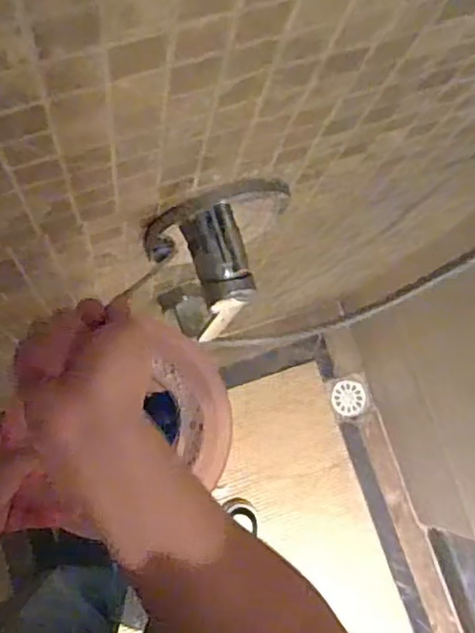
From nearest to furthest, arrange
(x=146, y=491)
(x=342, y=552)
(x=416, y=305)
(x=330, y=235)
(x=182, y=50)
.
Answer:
(x=182, y=50), (x=146, y=491), (x=330, y=235), (x=416, y=305), (x=342, y=552)

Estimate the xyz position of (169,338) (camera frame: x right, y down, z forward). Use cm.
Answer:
(-6.5, 2.3, 60.3)

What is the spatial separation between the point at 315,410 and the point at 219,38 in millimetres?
1296

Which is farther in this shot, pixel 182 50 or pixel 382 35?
pixel 382 35

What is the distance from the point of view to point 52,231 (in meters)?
0.445

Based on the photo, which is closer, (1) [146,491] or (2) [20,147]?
(2) [20,147]

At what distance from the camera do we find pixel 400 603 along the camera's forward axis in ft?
4.940

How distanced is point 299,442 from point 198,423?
92.6cm

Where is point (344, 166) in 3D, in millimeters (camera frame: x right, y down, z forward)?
(84, -118, 539)

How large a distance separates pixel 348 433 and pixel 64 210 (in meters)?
1.251

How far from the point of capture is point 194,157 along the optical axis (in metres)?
0.410

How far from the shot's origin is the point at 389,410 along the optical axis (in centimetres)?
156.0

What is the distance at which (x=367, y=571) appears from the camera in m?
1.523

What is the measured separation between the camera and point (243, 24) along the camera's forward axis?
0.285 meters

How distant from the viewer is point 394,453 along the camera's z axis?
1.573 meters

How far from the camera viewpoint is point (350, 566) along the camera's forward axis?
1517 millimetres

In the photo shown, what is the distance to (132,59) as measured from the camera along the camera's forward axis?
0.921 feet

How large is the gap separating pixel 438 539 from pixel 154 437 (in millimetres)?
1277

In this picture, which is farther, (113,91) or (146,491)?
(146,491)

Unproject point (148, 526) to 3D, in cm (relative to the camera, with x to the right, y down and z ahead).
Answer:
(-5.5, 13.1, 38.6)

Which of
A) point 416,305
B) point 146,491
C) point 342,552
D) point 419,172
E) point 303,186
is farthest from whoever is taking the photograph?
point 342,552

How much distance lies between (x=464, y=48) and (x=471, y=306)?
842 millimetres

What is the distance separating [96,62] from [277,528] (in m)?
1.340
